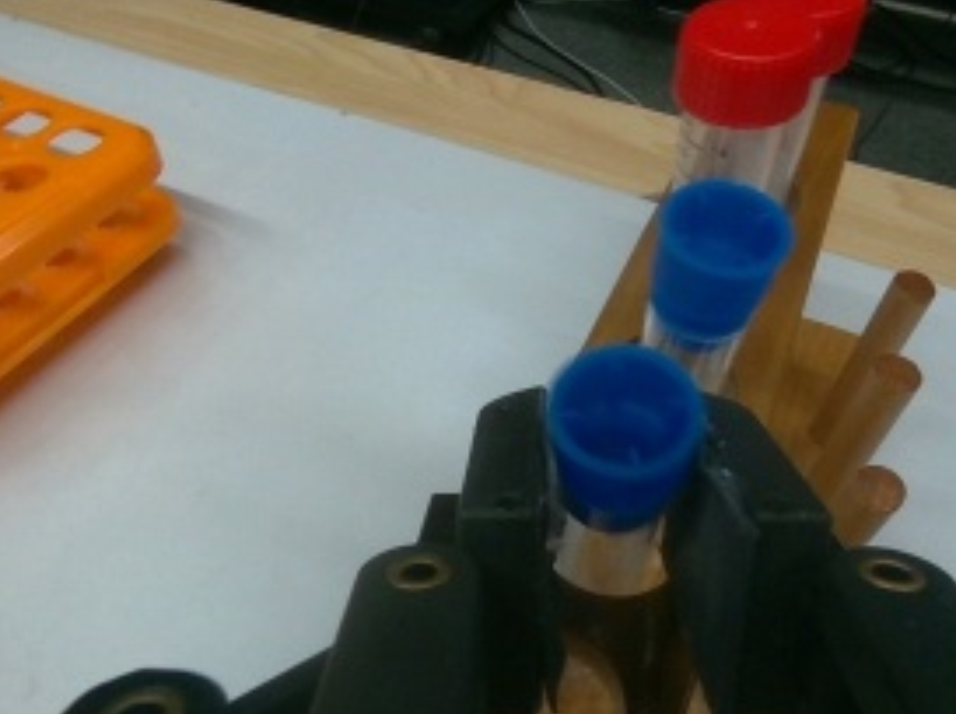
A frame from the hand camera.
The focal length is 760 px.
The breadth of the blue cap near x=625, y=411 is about 0.6 inches.
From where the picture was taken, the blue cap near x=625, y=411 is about 3.5 inches away.
